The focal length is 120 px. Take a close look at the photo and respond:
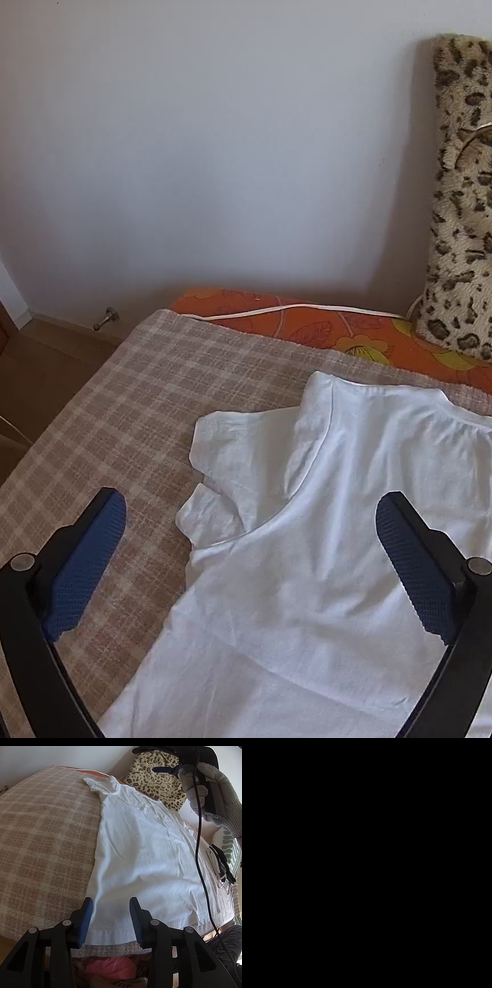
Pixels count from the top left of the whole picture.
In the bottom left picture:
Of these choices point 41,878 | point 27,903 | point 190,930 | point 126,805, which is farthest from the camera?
point 126,805

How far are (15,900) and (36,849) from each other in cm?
7.3

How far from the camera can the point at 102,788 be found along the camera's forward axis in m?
0.284

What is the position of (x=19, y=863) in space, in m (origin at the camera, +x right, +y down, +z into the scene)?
(-0.125, -0.005, 0.104)

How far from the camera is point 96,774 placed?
0.394 metres

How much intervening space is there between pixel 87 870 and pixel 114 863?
0.129 feet

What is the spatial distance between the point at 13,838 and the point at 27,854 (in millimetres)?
43

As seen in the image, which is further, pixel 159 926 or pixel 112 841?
pixel 112 841

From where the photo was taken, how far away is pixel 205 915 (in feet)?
0.727

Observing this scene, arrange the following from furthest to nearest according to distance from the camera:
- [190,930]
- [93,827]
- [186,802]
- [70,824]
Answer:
[186,802]
[93,827]
[70,824]
[190,930]

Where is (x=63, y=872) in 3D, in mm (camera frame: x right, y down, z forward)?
(-69, 6, 129)

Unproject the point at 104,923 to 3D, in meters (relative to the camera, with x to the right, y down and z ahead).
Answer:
(-0.017, 0.060, 0.114)

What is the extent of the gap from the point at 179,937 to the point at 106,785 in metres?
0.416

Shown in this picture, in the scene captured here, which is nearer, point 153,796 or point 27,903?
point 27,903

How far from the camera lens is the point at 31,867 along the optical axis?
0.111 metres

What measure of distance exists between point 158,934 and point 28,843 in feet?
0.582

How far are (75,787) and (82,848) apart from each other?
22.7 cm

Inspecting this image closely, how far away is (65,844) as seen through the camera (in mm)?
150

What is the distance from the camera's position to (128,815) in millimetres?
250

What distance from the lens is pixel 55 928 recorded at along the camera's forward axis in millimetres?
63

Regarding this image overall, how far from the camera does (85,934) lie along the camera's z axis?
7.5 centimetres

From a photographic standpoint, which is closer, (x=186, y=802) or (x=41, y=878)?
(x=41, y=878)

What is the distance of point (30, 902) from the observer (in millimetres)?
93
